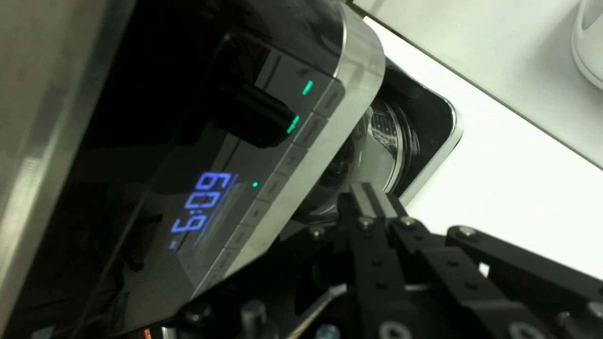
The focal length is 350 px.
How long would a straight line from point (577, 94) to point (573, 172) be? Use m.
Straight line: 0.143 metres.
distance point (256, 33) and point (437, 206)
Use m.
Somewhere around 0.309 metres.
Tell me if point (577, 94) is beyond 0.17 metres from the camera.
yes
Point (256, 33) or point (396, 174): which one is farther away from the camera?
Point (396, 174) is deeper.
